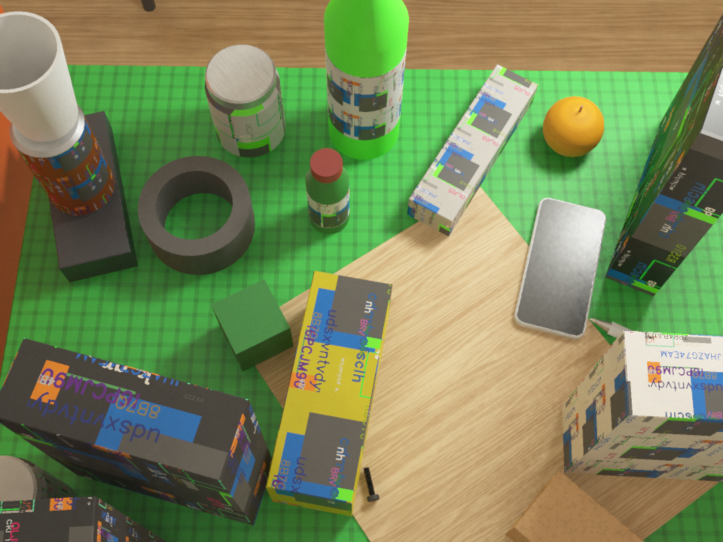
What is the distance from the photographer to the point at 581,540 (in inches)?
30.73

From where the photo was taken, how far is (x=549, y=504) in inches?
31.18

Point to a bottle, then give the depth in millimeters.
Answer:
(327, 192), 868 millimeters

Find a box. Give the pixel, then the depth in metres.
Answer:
(138, 430), 0.637 metres

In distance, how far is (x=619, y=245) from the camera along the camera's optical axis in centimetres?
91.5

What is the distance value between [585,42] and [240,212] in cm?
130.9

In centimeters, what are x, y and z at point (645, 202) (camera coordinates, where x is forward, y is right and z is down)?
(84.2, 26.0, -6.2)

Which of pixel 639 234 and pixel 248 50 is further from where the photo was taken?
pixel 248 50

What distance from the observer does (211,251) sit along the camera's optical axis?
2.902ft

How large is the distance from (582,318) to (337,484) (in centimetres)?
30.2

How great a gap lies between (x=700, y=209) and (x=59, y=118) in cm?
54.2

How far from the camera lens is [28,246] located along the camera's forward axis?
93.8 cm

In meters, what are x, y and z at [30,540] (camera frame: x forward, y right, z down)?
(0.545, -0.196, 0.160)

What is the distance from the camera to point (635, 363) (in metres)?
0.67

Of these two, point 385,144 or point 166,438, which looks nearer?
point 166,438

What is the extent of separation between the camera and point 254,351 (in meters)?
0.85

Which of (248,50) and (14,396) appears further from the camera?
(248,50)

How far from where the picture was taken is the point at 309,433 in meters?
0.79

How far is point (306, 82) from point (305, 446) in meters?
0.43
